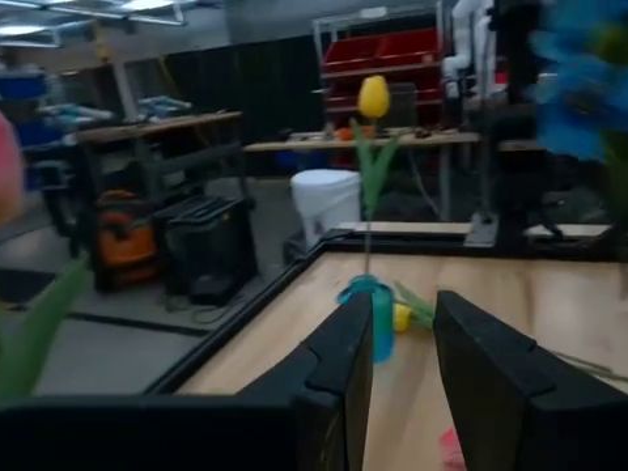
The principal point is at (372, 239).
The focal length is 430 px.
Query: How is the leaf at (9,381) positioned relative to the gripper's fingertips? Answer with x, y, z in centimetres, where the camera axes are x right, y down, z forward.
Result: (-13.3, 2.9, 3.3)
